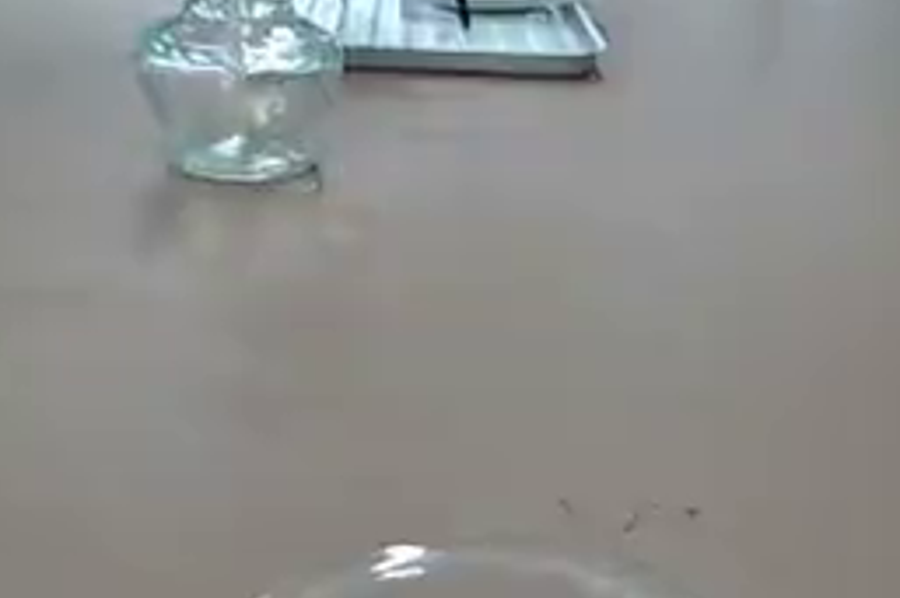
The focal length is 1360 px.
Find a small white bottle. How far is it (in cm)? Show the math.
Location: (236, 71)
Opposite edges: (185, 6), (340, 50)
Span in pixels = √((340 − 185)² + (50 − 6)²) = 161 px
Physical span ≈ 5.8 cm
Distance from the camera = focal length × physical span ÷ span in pixels = 1360 × 5.8 ÷ 161 = 49.0 cm
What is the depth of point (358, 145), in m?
0.567
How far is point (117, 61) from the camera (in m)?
0.680
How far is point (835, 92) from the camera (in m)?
0.722
